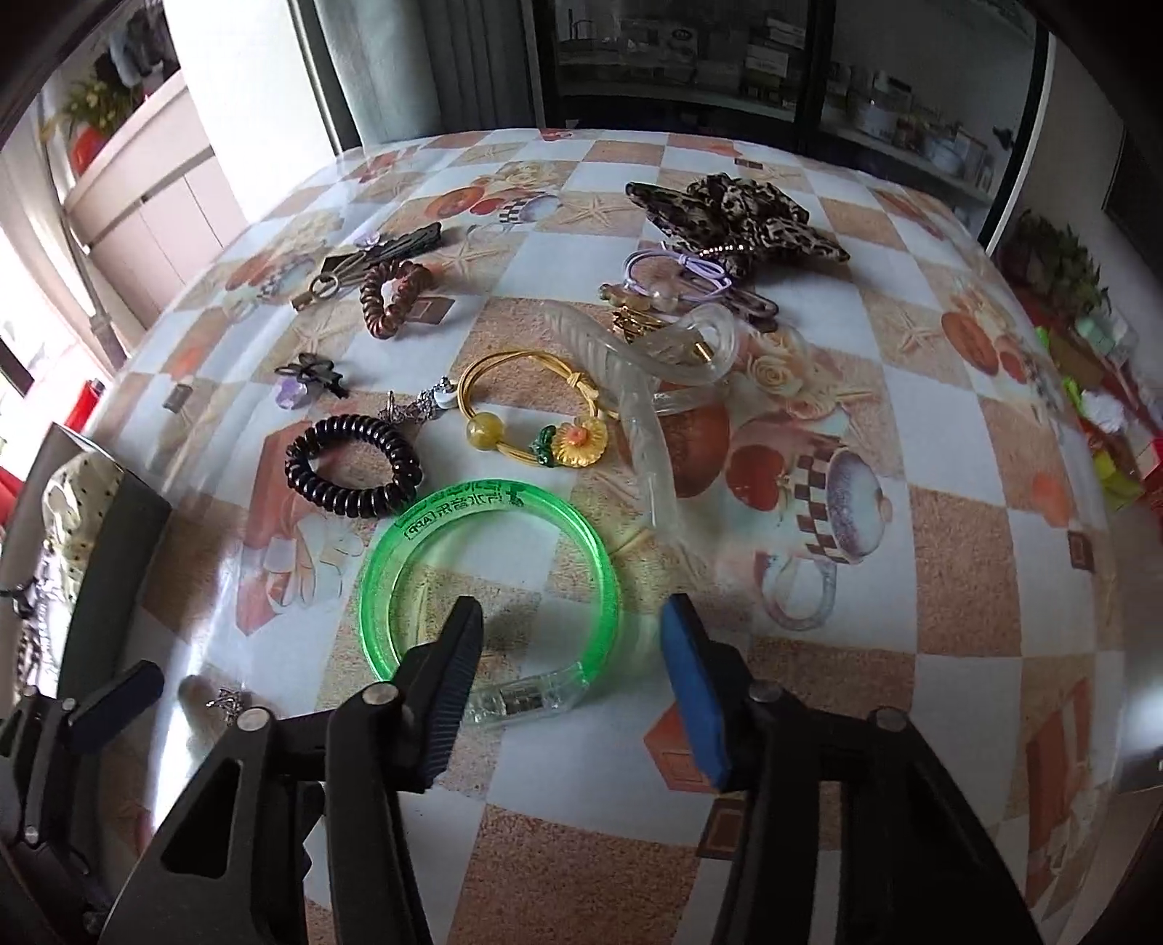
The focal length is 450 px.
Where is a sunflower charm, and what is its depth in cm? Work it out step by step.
Location: (579, 444)
Opposite edges: (552, 442), (607, 442)
Size in the image = 607 - 552 = 55 px
Physical size: about 1.9 cm
Depth = focal length * physical size / size in the image = 450 * 1.9 / 55 = 15.5 cm
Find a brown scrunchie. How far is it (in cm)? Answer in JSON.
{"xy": [385, 320], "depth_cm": 18.1}
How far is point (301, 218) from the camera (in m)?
0.29
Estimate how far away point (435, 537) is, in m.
0.14
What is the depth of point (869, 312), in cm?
18.5
